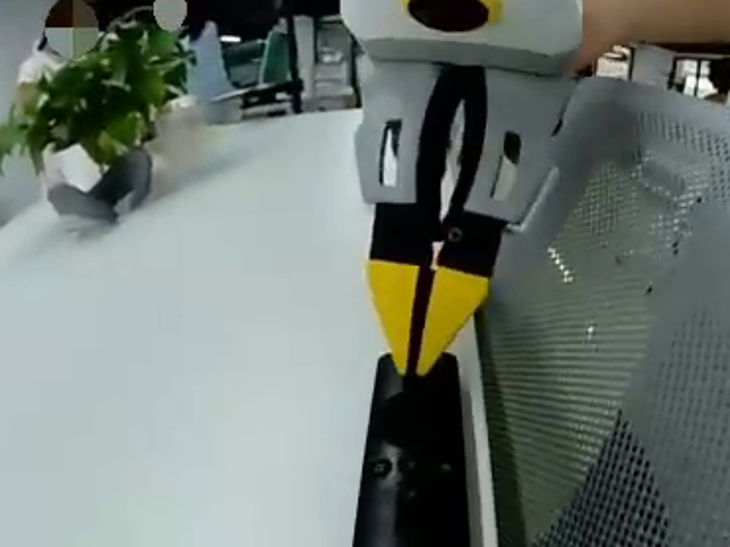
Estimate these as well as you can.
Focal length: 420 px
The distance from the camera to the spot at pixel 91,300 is 12.0 inches.
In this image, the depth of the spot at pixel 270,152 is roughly 29.7 inches.
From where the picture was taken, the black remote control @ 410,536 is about 3.8 inches away.
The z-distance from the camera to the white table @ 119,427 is 6.9 inches.
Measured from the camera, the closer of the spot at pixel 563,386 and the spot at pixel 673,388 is the spot at pixel 673,388.
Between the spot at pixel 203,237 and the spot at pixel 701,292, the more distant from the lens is the spot at pixel 203,237.
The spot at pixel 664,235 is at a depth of 6.0 inches.
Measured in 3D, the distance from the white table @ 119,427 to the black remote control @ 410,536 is 6.3 inches.
